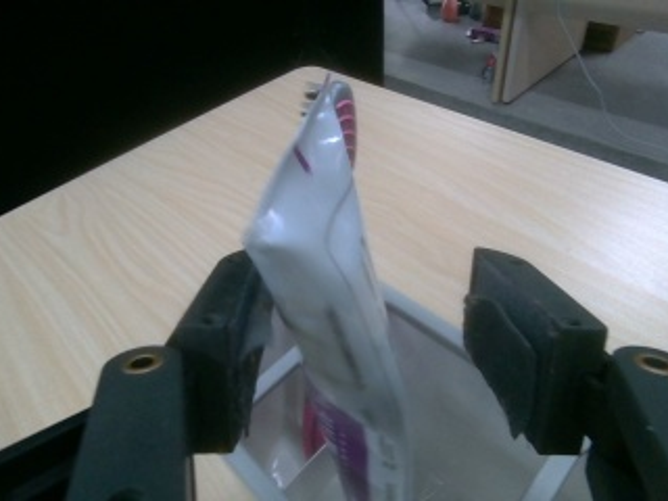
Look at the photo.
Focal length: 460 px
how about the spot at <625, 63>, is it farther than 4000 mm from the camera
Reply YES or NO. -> NO
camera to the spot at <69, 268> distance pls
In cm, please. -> Maybe 36 cm.
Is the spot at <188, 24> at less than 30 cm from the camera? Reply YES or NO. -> NO
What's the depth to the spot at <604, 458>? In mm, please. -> It's roughly 67 mm from the lens.
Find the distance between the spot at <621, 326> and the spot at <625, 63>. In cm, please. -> approx 195 cm
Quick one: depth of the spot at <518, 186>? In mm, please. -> Estimated at 372 mm.
